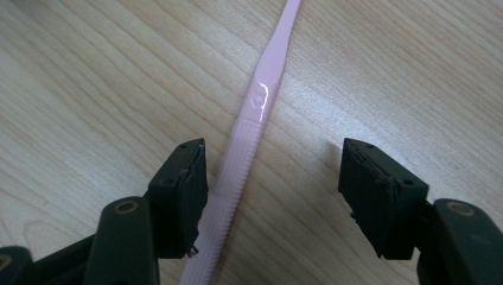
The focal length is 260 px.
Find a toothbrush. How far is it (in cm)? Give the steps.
Position in the image: (218, 211)
Edge pixels: (230, 138), (257, 148)
Size in the image = sqrt((257 - 230)^2 + (148 - 138)^2) = 29 px
Real size: about 1.3 cm
Depth = focal length * real size / size in the image = 260 * 1.3 / 29 = 11.7 cm
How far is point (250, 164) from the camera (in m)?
0.117
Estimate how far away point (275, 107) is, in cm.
11.7
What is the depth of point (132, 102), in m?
0.122
